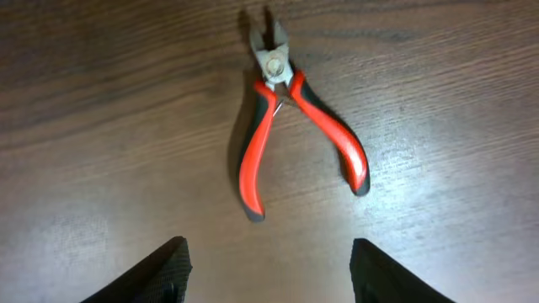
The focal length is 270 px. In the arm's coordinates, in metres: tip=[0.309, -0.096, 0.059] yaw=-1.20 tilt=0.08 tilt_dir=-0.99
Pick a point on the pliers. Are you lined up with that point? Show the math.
Pliers: at (275, 66)
Where the gripper would land: (259, 170)
Gap right in the picture ≈ 0.007 m
Gap up in the picture ≈ 0.055 m
Picture right, in the arm's axes = (cos(yaw), sin(yaw)) = (cos(-1.20), sin(-1.20)) = (0.362, -0.932)
Picture up, in the arm's axes = (-sin(yaw), cos(yaw)) = (0.932, 0.362)
Move = gap right * picture right + gap up * picture up = 0.007 * (0.362, -0.932) + 0.055 * (0.932, 0.362) = (0.054, 0.013) m
Goal = tip + move = (0.309, -0.096) + (0.054, 0.013) = (0.363, -0.083) m
Distance to move = sqrt(0.054^2 + 0.013^2) = 0.056 m
Lined up (within 0.02 m)? 0.056 >= 0.02, so no
